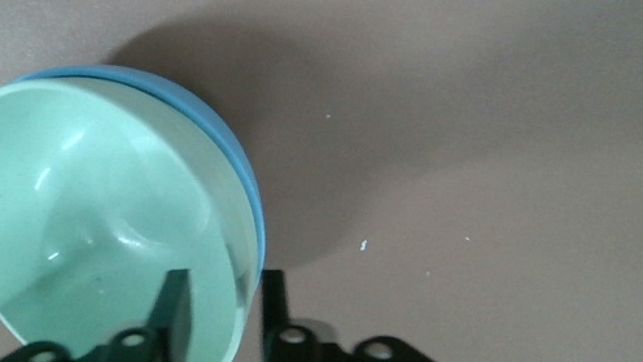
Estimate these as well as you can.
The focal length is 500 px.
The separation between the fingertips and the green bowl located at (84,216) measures 4 in.
